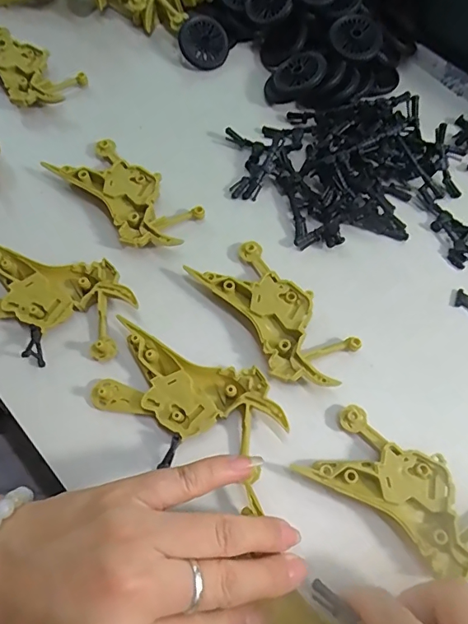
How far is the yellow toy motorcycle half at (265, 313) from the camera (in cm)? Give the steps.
Opposite edges: (183, 266), (339, 384)
Actual size ≈ 11.2 cm
Size in pixels = √((339 - 183)² + (384 - 266)²) = 196 px
Focal length ≈ 470 px
Depth = focal length · actual size / size in pixels = 470 · 11.2 / 196 = 26.9 cm
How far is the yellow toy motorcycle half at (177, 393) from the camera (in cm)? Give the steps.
Opposite edges: (118, 315), (288, 430)
Actual size ≈ 10.8 cm
Size in pixels = √((288 - 118)² + (430 - 315)²) = 205 px
Depth = focal length · actual size / size in pixels = 470 · 10.8 / 205 = 24.8 cm
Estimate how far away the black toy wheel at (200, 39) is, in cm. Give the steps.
Opposite edges: (202, 14), (202, 70)
Actual size ≈ 4.2 cm
Size in pixels = 70 - 14 = 56 px
Depth = focal length · actual size / size in pixels = 470 · 4.2 / 56 = 35.2 cm
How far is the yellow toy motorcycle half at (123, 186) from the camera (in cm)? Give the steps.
Opposite edges: (42, 163), (203, 217)
Actual size ≈ 10.8 cm
Size in pixels = √((203 - 42)² + (217 - 163)²) = 170 px
Depth = focal length · actual size / size in pixels = 470 · 10.8 / 170 = 29.9 cm
